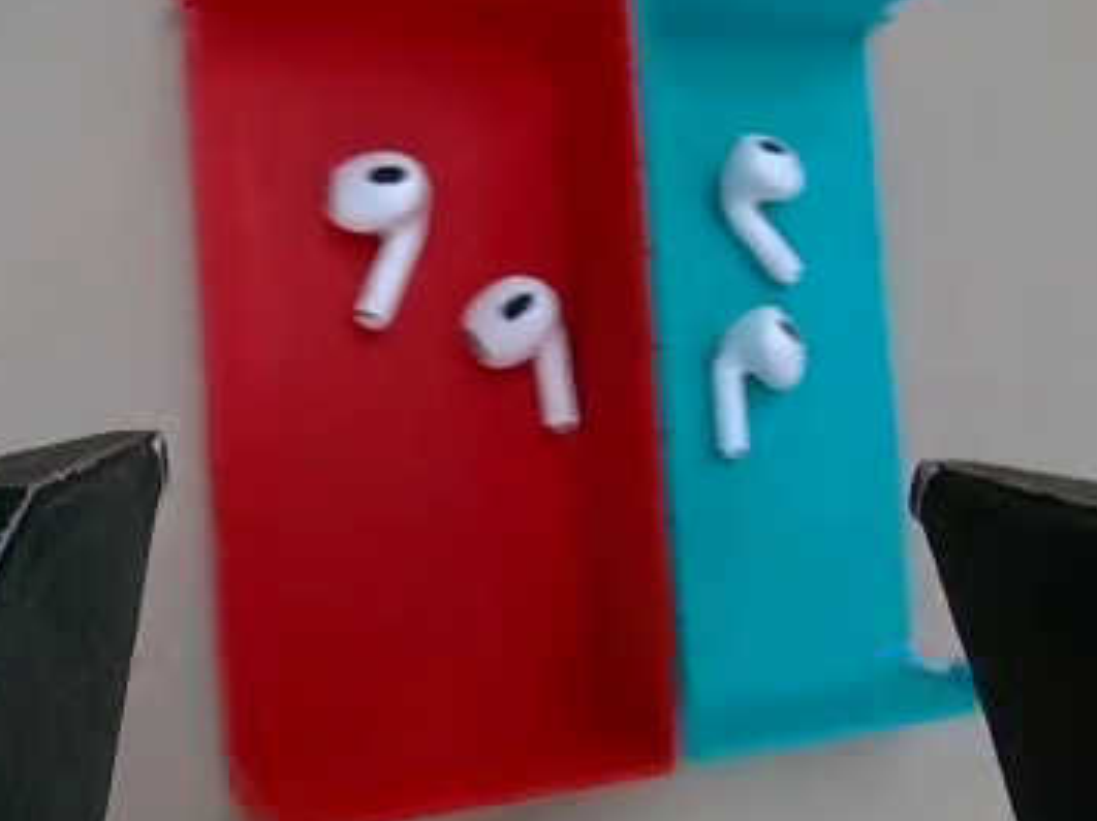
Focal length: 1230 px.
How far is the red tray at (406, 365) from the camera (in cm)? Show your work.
Real size ≈ 8.0 cm
Endpoints: (208, 378), (653, 350)
Apparent size = √((653 - 208)² + (378 - 350)²) = 446 px
Depth = focal length · real size / apparent size = 1230 · 8.0 / 446 = 22.1 cm
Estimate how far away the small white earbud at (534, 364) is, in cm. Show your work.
Real size ≈ 3.2 cm
Endpoints: (494, 283), (568, 430)
Apparent size = √((568 - 494)² + (430 - 283)²) = 165 px
Depth = focal length · real size / apparent size = 1230 · 3.2 / 165 = 23.9 cm
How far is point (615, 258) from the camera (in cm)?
22.4
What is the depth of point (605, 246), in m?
0.227
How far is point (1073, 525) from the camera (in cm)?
7.8
